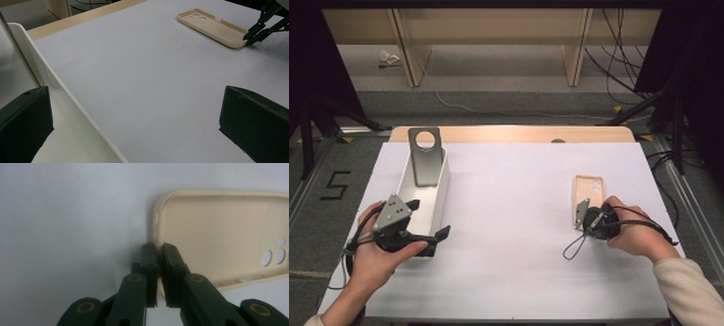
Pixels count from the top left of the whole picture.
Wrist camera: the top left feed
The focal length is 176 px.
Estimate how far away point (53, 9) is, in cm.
195.8
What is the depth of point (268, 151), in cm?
6.6
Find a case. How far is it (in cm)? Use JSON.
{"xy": [213, 27], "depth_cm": 41.8}
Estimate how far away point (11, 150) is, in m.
0.063
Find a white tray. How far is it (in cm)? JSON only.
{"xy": [71, 100], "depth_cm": 14.7}
